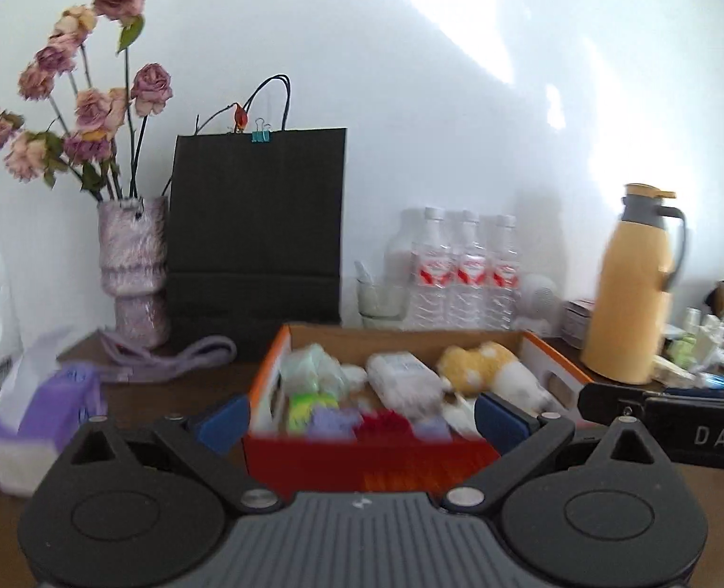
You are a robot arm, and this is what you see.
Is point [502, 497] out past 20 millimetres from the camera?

Yes

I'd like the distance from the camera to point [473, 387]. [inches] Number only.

15.4

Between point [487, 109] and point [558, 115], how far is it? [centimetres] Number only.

15.8

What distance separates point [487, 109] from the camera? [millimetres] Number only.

531

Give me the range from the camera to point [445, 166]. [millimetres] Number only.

553

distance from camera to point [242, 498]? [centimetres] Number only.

5.7

